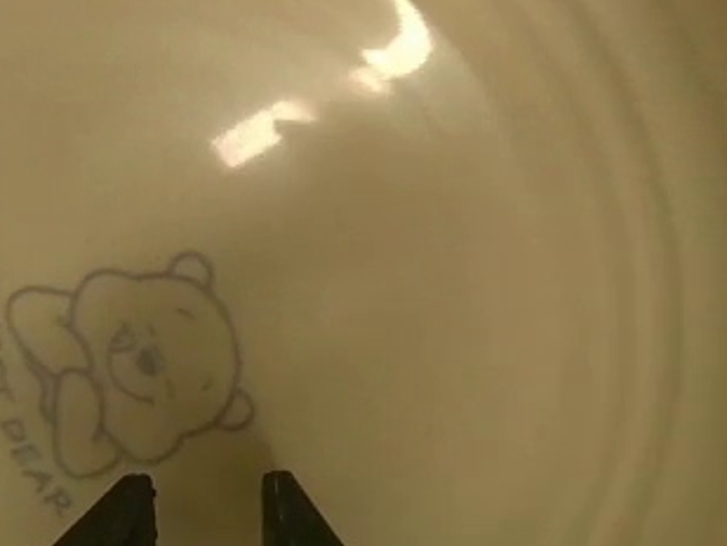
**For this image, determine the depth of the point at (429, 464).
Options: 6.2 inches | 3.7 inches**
6.2 inches

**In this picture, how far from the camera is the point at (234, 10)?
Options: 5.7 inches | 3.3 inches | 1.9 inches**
5.7 inches

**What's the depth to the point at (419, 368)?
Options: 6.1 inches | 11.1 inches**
6.1 inches

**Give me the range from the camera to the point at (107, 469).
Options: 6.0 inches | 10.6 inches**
6.0 inches

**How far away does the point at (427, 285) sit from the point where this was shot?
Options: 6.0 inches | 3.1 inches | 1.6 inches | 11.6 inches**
6.0 inches

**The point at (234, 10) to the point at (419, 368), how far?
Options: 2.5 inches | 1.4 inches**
2.5 inches

